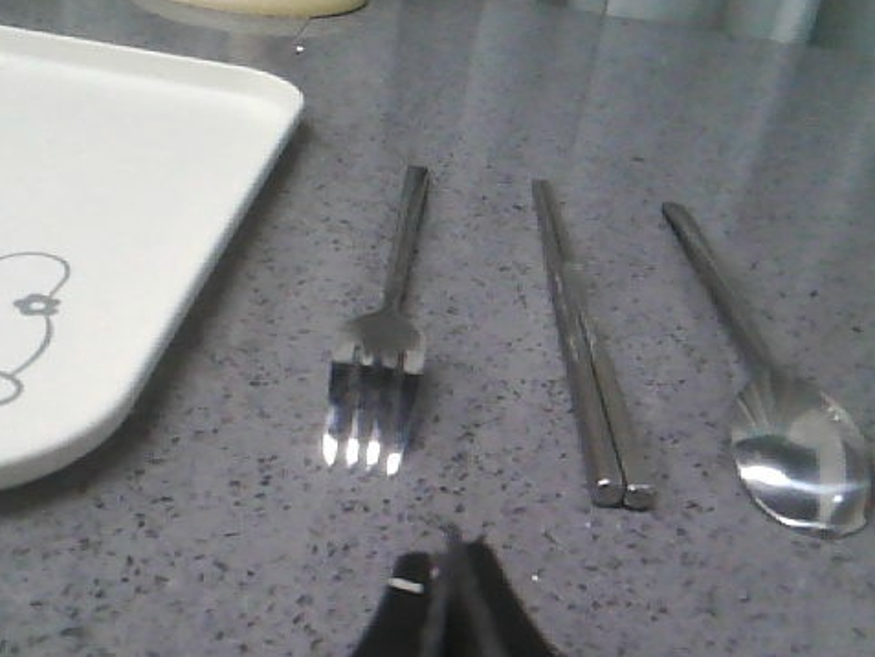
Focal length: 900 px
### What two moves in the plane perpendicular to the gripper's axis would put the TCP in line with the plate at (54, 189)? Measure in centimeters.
Left 12.9 centimeters, up 2.2 centimeters.

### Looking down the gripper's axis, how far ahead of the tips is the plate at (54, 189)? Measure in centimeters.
20.2 centimeters.

